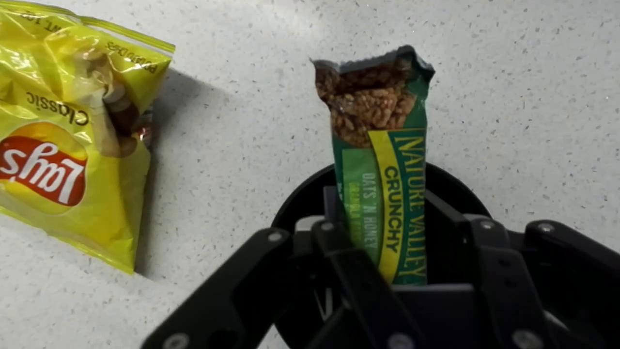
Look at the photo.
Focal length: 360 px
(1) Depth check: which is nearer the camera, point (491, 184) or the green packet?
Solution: the green packet
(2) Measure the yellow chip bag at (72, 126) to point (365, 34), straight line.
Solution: 19.1 cm
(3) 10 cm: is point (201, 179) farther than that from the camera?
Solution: yes
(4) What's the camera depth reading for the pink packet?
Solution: can't see any pink packet
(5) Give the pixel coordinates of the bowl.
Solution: (302, 194)
